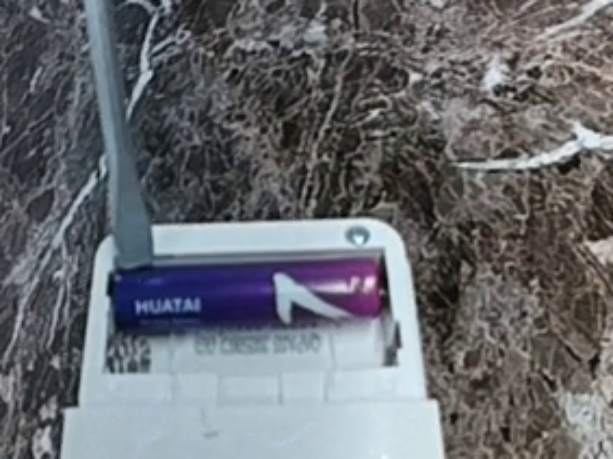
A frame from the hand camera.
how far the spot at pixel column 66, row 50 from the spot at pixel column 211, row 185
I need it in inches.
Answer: approx 5.3 inches
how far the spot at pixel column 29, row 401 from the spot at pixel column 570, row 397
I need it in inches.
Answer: approx 8.2 inches
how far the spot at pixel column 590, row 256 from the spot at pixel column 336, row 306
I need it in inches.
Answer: approx 5.5 inches
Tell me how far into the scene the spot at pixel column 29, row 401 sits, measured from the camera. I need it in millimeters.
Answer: About 286 millimeters.
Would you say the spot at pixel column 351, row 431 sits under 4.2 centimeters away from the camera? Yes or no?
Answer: No
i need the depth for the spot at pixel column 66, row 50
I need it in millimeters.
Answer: I'd estimate 364 millimeters.
